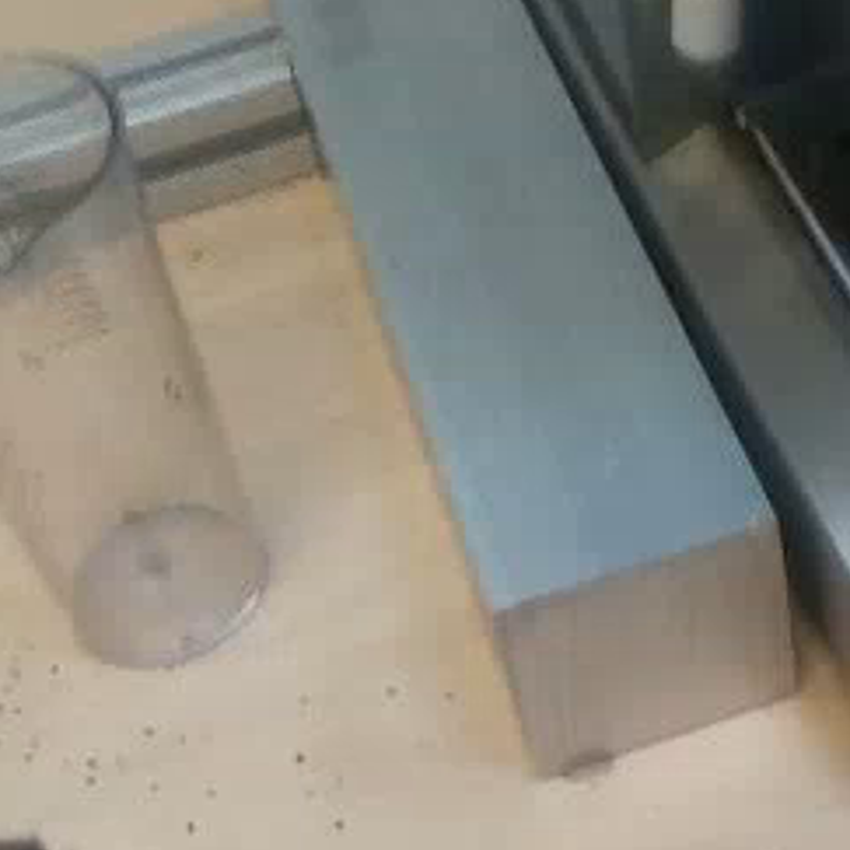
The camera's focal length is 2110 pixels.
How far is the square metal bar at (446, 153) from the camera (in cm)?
42.4
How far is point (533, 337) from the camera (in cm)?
39.1
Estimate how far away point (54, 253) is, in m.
0.34
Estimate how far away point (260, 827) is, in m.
0.39
